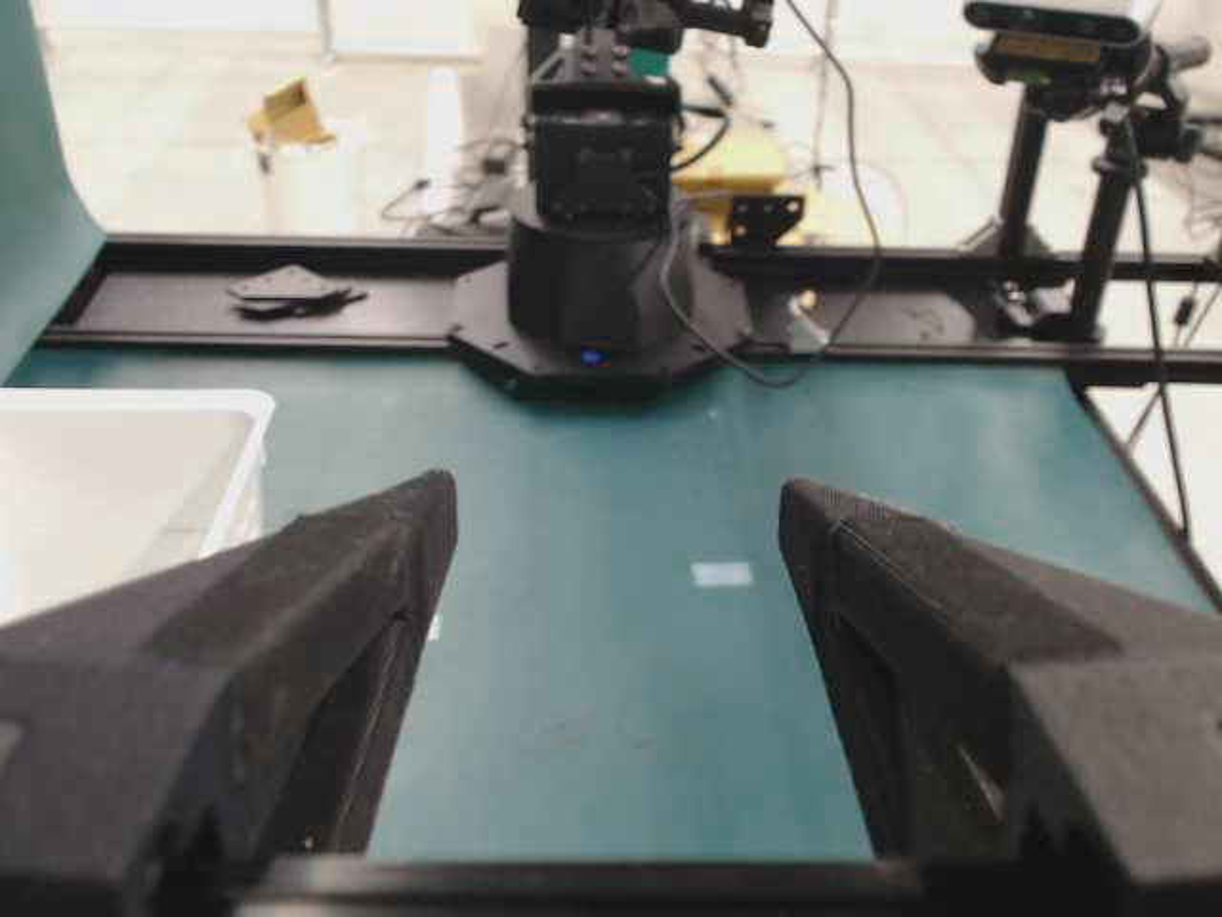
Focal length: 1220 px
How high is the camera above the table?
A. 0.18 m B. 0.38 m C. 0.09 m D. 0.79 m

B.

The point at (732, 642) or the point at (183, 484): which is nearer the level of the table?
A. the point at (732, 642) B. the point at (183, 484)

A.

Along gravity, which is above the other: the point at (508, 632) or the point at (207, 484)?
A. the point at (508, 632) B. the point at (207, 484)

B.

